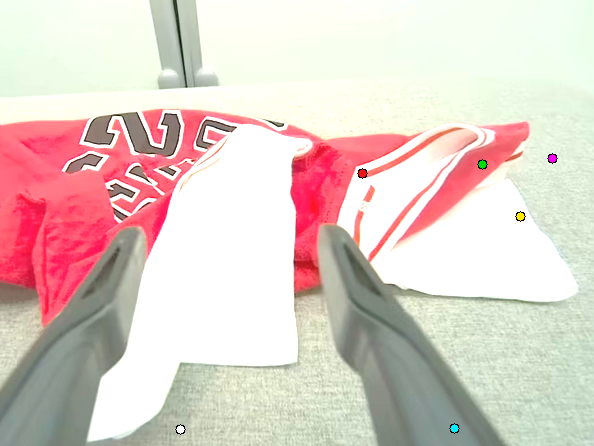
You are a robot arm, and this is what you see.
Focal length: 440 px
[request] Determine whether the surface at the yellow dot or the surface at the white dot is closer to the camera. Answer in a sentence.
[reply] Between the surface at the yellow dot and the surface at the white dot, the one that comes first in depth is the surface at the white dot.
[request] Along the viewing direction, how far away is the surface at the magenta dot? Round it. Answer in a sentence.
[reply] The surface at the magenta dot lies at roughly 34 centimetres from the camera.
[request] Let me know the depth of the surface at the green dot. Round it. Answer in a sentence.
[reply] The camera is separated from the surface at the green dot by 25 centimetres.
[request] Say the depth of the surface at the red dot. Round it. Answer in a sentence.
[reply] The surface at the red dot is at a depth of 24 centimetres.
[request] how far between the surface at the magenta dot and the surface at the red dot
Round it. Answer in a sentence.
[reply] From the surface at the magenta dot to the surface at the red dot it is 17 centimetres.
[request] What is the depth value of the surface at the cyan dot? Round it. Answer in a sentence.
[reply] The distance from the camera to the surface at the cyan dot is 7 centimetres.
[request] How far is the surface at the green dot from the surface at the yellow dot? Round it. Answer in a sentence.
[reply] The distance separating the surface at the green dot and the surface at the yellow dot is roughly 4 centimetres.
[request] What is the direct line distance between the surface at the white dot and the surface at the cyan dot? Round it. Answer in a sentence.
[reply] The real-world distance between the surface at the white dot and the surface at the cyan dot is approximately 14 centimetres.
